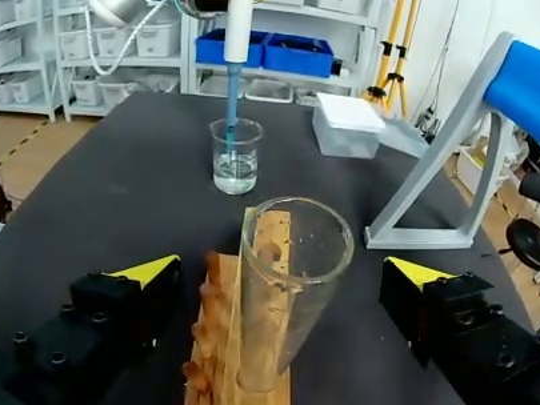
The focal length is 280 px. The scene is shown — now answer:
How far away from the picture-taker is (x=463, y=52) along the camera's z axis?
5.964ft

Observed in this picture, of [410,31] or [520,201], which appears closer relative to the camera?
[410,31]

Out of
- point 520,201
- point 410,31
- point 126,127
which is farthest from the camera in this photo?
point 520,201

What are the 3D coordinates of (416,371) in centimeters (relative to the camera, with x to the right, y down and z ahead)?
(13.2, 16.5, 20.3)

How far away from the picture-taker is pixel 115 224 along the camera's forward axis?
11.99 inches

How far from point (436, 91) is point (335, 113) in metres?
2.234

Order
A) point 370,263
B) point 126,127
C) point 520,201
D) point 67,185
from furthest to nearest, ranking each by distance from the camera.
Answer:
point 520,201 → point 126,127 → point 67,185 → point 370,263

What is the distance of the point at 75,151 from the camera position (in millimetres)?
395

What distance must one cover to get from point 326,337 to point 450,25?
101.77 inches

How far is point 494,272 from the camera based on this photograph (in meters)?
0.288

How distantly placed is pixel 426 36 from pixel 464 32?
438 mm

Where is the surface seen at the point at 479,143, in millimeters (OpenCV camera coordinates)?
(1589, -394, 1671)

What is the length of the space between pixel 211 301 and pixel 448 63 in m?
2.691

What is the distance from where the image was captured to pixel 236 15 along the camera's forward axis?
22.7 cm

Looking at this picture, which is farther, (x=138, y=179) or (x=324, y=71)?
(x=324, y=71)

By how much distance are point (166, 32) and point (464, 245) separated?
1892mm

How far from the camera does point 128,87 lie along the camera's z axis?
166.9cm

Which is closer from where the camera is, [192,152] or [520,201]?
[192,152]

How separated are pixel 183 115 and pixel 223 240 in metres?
0.326

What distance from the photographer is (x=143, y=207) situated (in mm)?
332

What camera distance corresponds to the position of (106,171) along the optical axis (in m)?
0.372

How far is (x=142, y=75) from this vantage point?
1.860 metres

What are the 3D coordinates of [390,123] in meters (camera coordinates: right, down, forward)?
(0.250, -0.160, 0.531)
